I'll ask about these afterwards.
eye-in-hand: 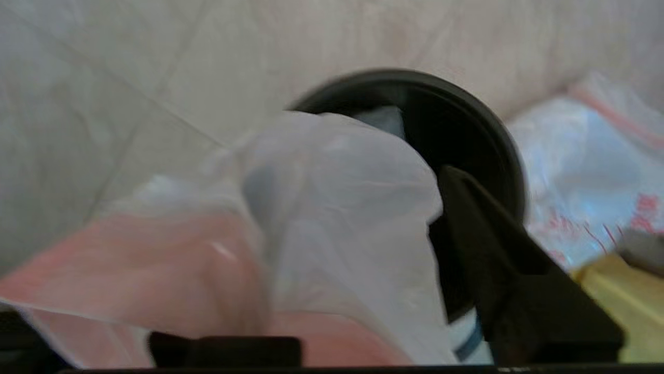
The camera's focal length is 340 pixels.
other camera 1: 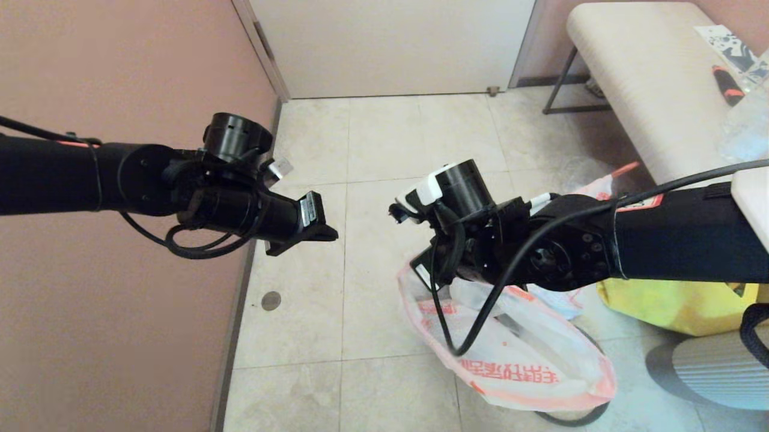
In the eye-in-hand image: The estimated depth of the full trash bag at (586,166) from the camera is 0.429 metres.
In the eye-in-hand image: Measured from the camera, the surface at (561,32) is 0.498 metres away.
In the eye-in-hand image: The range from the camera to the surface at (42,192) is 0.539 metres.
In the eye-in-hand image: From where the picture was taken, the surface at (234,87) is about 0.512 metres away.
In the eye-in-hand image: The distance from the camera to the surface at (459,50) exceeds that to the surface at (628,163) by 0.103 metres.
